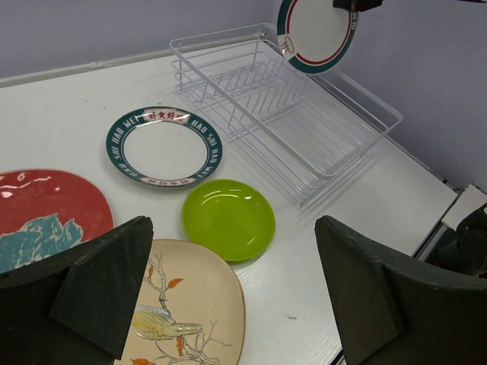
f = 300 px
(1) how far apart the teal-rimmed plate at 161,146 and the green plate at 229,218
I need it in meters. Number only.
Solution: 0.19
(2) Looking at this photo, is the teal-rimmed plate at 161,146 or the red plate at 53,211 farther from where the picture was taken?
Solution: teal-rimmed plate
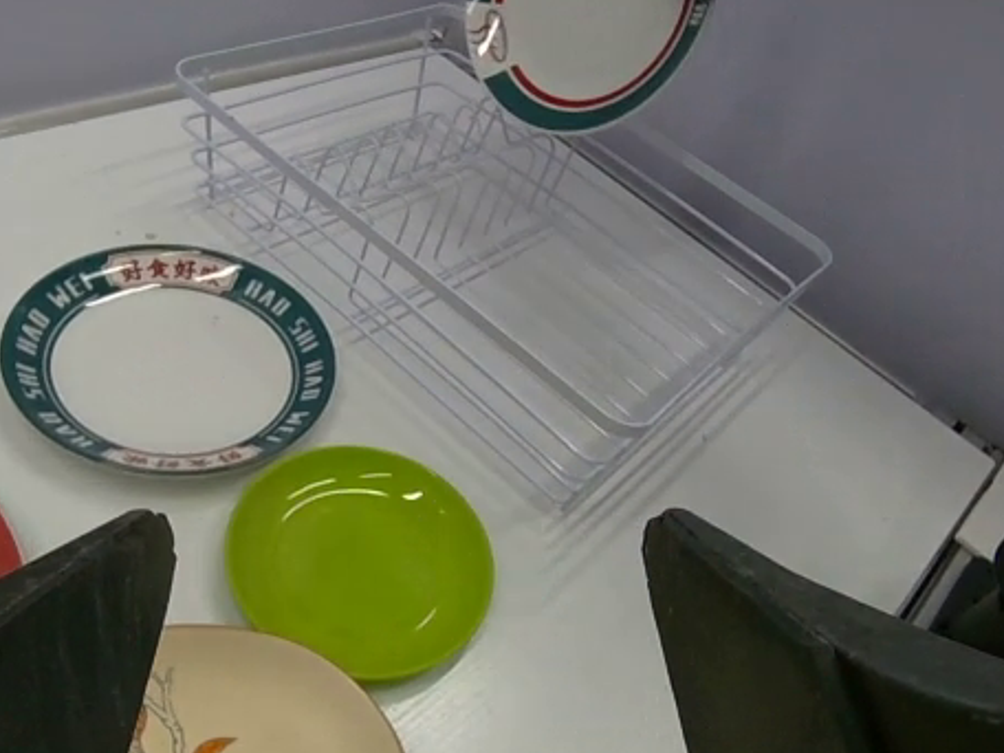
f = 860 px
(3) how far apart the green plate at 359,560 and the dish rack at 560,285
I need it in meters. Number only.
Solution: 0.33
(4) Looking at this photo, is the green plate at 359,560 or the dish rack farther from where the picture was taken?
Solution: dish rack
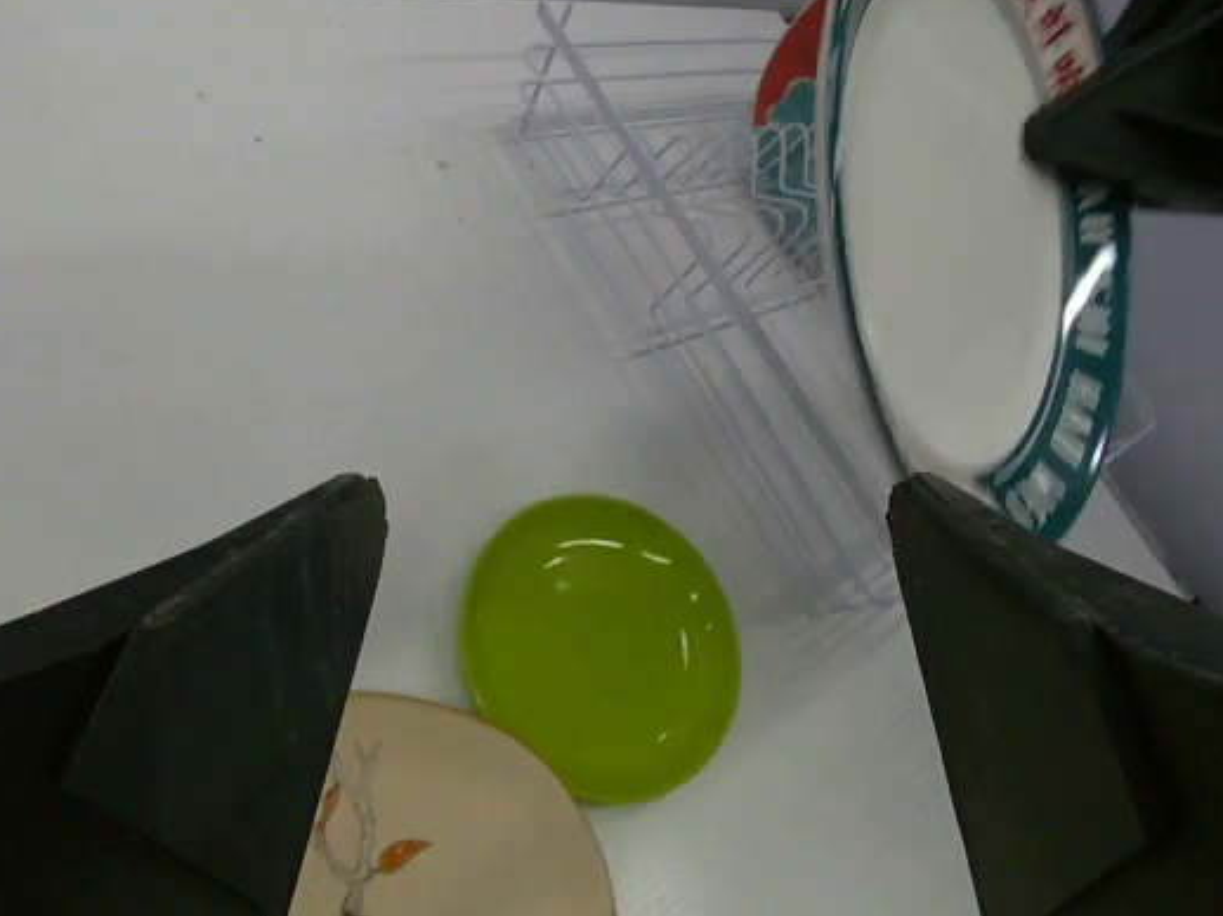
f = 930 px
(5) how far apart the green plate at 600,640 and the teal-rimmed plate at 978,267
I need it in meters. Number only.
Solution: 0.27
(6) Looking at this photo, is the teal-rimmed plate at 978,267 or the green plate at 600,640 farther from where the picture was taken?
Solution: green plate
